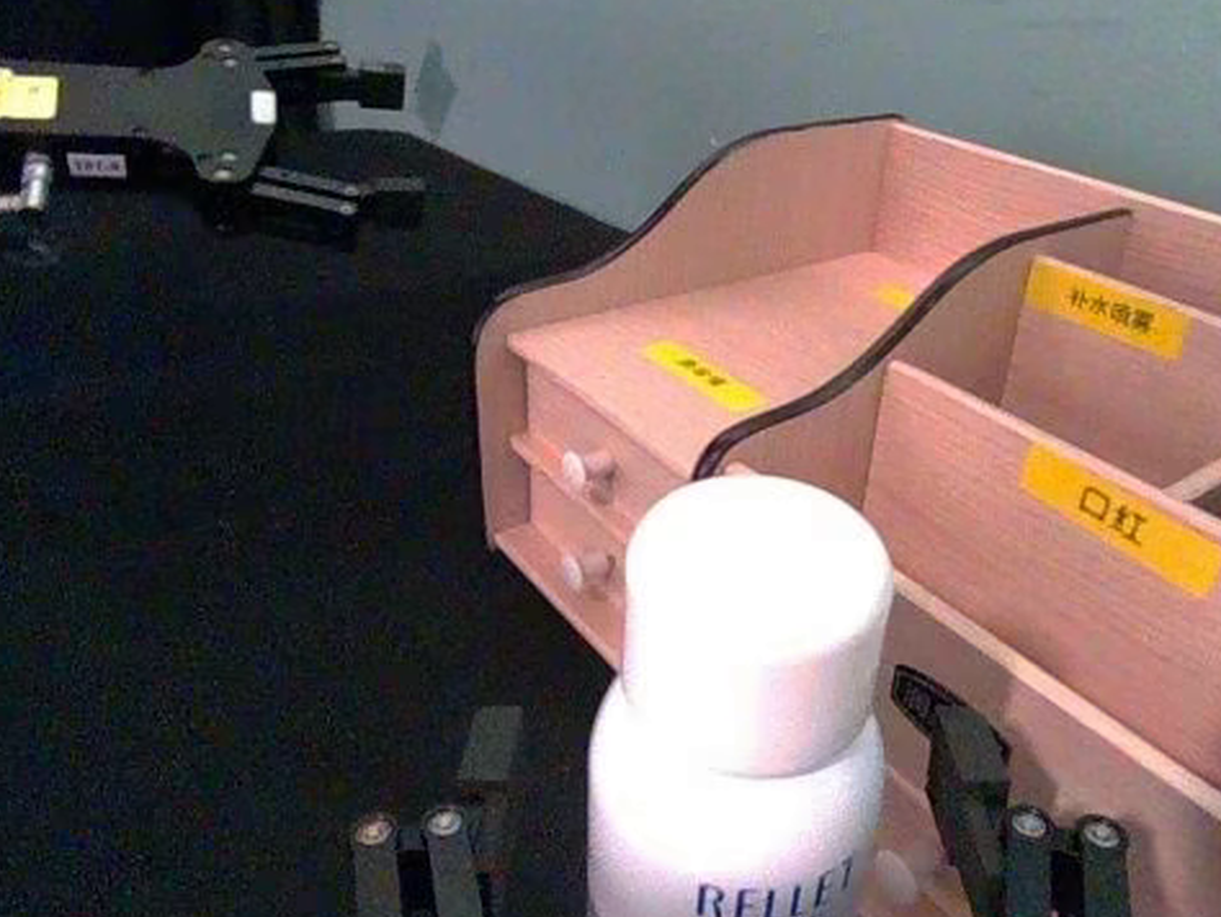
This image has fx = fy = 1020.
[request] Before the grasp: does the lid fit within a 1.9 inches grip aperture?
A) Yes
B) No
[reply] A) Yes
[request] Compute the depth of the lid in camera coordinates.
A) 13.8 inches
B) 22.8 inches
C) 5.0 inches
D) 8.3 inches
[reply] C) 5.0 inches
